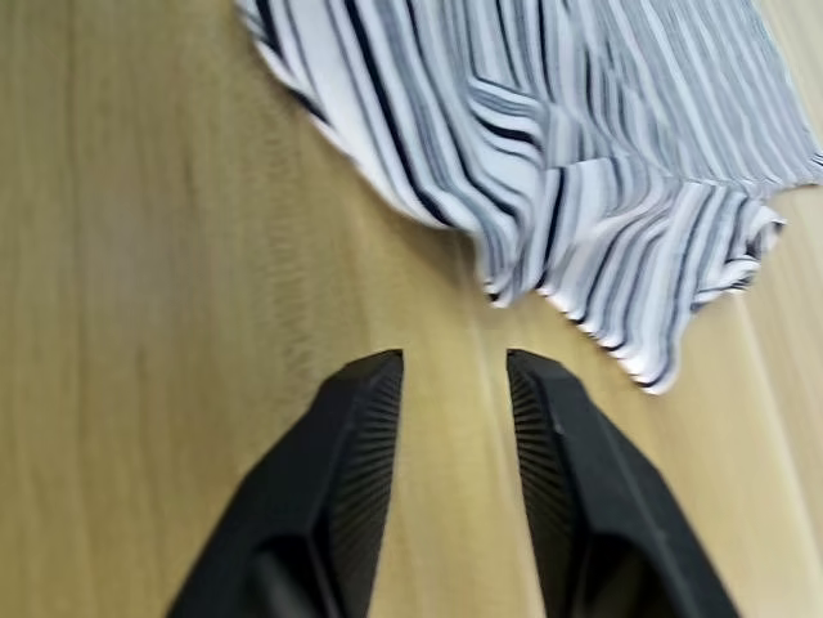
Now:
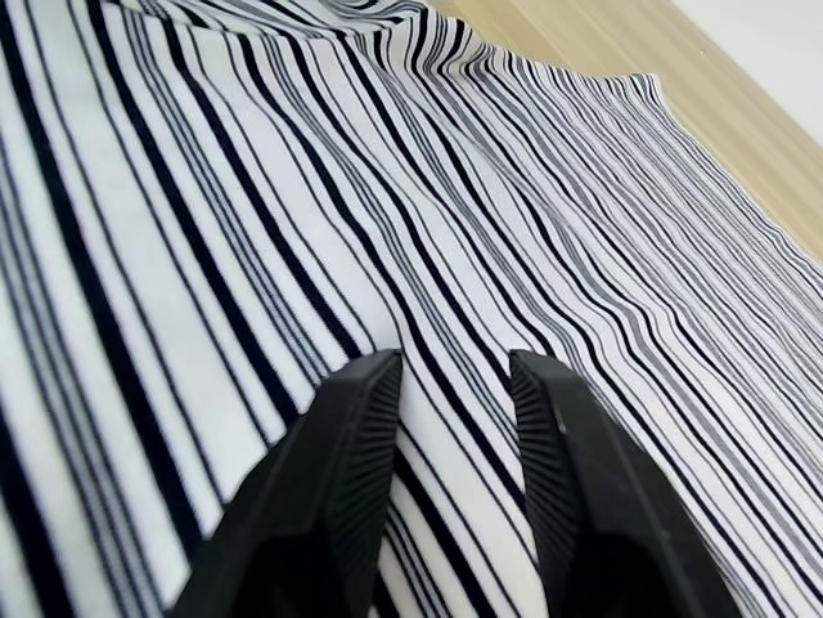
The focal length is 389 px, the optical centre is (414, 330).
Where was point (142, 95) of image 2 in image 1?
out of view
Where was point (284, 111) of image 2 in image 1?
out of view
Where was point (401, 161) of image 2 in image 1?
out of view
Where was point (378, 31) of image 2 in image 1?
out of view
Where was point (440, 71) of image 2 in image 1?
out of view
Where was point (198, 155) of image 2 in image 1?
out of view
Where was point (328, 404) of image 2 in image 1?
on the gripper
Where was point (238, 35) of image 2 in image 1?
out of view
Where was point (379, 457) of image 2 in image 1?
on the gripper
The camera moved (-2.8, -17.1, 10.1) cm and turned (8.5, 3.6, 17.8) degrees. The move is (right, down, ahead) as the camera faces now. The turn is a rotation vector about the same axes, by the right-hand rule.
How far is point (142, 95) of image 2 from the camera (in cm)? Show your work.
Match in image 1: out of view, so can't triangulate
Depth by eye ≈ 11.5 cm
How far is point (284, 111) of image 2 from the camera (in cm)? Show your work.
Match in image 1: out of view, so can't triangulate
Depth by eye ≈ 13.9 cm
